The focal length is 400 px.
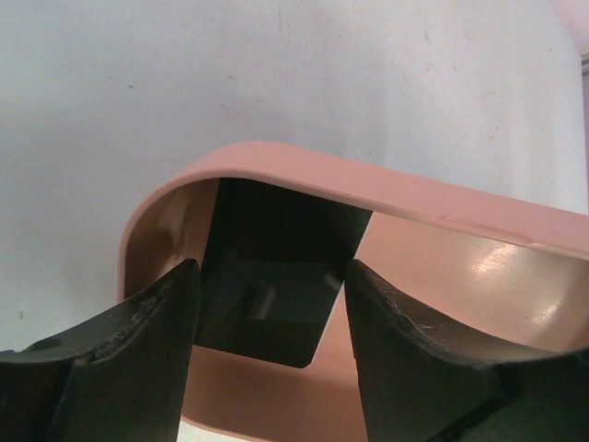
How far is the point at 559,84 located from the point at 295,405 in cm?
65.8

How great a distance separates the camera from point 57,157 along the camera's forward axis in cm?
14.1

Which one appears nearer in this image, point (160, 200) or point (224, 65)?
point (160, 200)

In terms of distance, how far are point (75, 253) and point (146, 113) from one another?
65 millimetres

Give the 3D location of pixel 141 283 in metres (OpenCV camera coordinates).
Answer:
(-0.049, 0.020, 0.123)

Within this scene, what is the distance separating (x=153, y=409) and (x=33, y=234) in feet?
0.271

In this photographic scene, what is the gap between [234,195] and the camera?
0.447 ft

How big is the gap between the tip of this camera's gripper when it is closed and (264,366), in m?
0.057

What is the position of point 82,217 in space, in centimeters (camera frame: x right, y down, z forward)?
(-8.0, -0.1, 14.5)

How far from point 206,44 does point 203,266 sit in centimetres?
11.2

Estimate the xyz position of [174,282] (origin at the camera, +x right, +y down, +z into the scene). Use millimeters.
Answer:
(-36, 18, 116)

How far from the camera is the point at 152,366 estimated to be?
0.297 feet

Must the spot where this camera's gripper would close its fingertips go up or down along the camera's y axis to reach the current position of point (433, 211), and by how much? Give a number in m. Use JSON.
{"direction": "up", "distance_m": 0.021}

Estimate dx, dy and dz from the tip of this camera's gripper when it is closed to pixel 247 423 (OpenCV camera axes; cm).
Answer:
(-1.0, 6.4, 1.0)

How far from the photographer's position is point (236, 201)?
0.137 metres

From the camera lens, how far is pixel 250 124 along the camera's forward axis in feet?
0.669

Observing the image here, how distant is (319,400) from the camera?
175 millimetres

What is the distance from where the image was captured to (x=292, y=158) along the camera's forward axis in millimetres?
115

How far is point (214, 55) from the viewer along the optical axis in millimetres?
193

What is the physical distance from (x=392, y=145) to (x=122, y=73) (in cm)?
19.3

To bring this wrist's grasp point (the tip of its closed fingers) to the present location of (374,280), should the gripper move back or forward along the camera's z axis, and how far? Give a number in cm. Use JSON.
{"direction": "back", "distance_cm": 2.9}

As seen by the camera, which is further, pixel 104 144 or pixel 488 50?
pixel 488 50

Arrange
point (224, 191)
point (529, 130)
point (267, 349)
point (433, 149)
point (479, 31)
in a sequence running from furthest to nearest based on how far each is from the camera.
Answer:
point (529, 130)
point (479, 31)
point (433, 149)
point (267, 349)
point (224, 191)

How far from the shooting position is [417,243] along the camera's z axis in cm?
16.7

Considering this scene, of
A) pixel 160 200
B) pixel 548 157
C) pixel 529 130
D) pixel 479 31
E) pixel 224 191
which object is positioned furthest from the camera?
pixel 548 157

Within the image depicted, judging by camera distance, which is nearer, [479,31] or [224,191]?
[224,191]

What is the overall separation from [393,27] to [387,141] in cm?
9.5
